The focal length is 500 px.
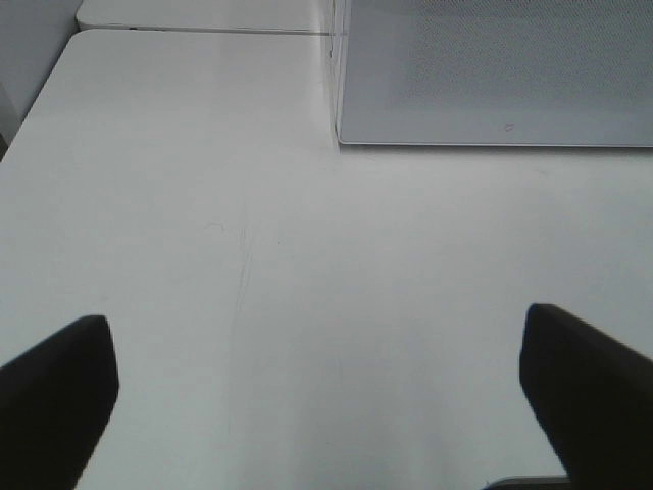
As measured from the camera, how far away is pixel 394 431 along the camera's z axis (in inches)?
13.93

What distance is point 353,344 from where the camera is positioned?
39.6 cm

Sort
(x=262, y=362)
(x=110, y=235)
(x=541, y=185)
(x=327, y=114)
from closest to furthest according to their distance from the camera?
(x=262, y=362), (x=110, y=235), (x=541, y=185), (x=327, y=114)

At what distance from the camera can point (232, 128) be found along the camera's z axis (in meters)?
0.565

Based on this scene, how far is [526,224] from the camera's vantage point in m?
0.480

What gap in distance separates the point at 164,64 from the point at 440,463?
1.802 ft

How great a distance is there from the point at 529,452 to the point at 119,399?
0.288 metres

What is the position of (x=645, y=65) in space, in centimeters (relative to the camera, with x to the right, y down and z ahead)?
(29.6, -14.5, 46.9)

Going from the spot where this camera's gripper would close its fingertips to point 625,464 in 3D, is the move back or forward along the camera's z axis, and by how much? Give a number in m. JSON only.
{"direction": "back", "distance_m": 0.035}

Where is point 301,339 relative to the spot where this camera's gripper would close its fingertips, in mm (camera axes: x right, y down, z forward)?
(-18, 61, 277)

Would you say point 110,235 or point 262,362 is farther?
point 110,235

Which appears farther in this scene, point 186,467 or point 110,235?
point 110,235

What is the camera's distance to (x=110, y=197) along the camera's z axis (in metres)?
0.492

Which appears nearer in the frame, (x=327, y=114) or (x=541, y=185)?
(x=541, y=185)

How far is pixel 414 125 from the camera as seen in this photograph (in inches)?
20.17

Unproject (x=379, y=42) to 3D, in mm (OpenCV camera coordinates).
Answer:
(47, -157, 440)

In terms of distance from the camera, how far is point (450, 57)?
45.7cm

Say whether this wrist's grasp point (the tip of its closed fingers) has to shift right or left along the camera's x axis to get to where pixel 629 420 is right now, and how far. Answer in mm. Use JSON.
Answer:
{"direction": "right", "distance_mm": 51}

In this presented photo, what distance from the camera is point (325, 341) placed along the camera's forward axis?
1.303 feet

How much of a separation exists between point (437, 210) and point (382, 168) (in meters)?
0.076

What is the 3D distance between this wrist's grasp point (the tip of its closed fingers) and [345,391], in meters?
0.267

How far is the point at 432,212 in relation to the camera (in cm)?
48.7

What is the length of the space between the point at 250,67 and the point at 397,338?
0.407m

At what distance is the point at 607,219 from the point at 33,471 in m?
0.514

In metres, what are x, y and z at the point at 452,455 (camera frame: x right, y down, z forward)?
(0.087, 0.158, 0.344)

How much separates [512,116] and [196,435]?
408mm

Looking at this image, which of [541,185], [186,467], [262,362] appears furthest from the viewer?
[541,185]
